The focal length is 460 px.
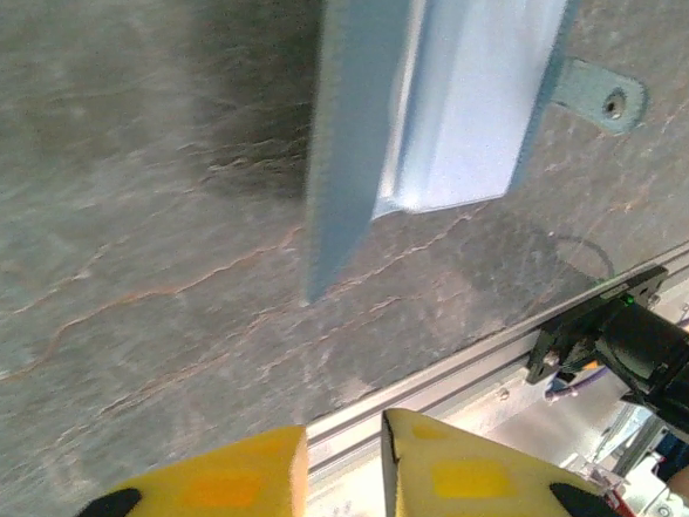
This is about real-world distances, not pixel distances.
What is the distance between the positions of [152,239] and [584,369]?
1.509 feet

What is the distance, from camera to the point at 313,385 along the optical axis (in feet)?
0.761

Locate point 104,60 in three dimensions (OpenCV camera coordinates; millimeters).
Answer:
(-59, -48, 111)

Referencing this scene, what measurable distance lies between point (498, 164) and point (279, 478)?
0.174 m

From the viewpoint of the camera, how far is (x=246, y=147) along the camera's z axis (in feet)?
0.474

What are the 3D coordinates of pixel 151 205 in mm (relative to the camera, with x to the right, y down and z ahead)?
(-58, -16, 137)

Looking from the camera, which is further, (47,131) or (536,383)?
(536,383)

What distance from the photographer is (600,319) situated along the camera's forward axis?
0.409 m

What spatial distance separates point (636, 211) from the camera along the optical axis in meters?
0.361

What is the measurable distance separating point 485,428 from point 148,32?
41.0cm

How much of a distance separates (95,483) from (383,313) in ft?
0.476

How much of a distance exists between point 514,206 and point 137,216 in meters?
0.196

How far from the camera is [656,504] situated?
3.764 ft

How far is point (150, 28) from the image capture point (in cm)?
11.3

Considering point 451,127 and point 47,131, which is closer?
point 47,131

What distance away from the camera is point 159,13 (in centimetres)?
11.3

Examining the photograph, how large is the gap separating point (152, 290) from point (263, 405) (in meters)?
0.091

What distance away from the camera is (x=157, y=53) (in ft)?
0.384

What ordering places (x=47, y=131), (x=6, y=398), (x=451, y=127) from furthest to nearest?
(x=451, y=127) > (x=6, y=398) > (x=47, y=131)

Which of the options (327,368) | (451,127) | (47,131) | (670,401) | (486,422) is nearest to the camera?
(47,131)

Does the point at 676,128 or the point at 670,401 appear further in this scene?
the point at 670,401

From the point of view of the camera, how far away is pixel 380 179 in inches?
6.63

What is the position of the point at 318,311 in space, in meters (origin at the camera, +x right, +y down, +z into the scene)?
(-0.012, 0.023, 0.204)
